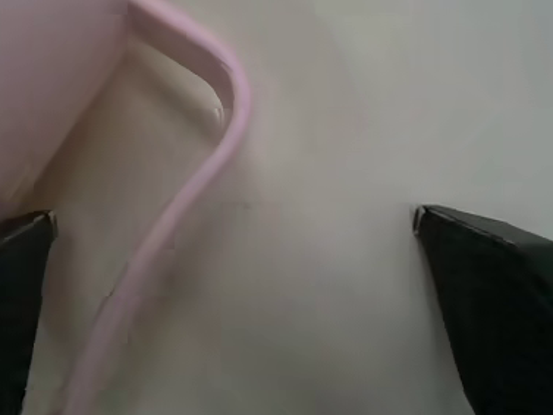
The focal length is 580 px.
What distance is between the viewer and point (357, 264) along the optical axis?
10.6cm

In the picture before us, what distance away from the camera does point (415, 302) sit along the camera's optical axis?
10.3 centimetres

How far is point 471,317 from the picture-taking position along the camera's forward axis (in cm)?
8.9

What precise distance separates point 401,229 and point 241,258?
0.095ft

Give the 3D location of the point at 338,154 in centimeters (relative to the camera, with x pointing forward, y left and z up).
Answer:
(10.9, -1.1, 1.0)

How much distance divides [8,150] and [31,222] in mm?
11

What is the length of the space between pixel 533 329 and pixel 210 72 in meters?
0.057

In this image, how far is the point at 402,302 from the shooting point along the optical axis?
104 mm

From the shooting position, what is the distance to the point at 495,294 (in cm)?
8.2

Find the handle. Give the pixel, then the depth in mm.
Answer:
(194,120), 111 mm

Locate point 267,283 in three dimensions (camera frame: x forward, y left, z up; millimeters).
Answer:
(106, 2, -14)

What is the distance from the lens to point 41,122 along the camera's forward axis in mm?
84

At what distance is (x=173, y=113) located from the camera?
111 mm

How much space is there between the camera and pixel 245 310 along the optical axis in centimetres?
10.6
